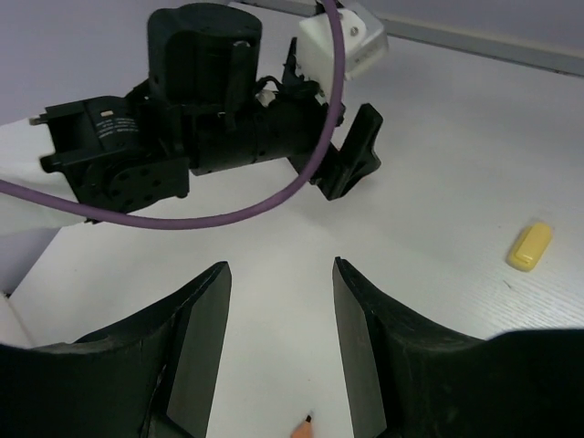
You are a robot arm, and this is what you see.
1. Next, the distance between the point at (180, 271) and the point at (469, 202). In centimetres, please. Format: JSON
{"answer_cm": 38.1}
2. Which of these two is further from the camera: the point at (350, 141), the point at (180, 271)? Format: JSON
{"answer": "point at (180, 271)"}
3. Between the point at (563, 24) and the point at (123, 411), which is nearer the lens? Format: JSON
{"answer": "point at (123, 411)"}
4. What distance separates the point at (94, 69) from the point at (523, 66) (centimetres)? Format: JSON
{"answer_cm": 61.9}
5. Length of the straight line joining the point at (350, 141) and the point at (123, 411) (centimetres)? Format: JSON
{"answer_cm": 28.6}
6. What's the distance to the point at (469, 202) from the camera position (centimetres)? Format: JSON
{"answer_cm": 38.6}
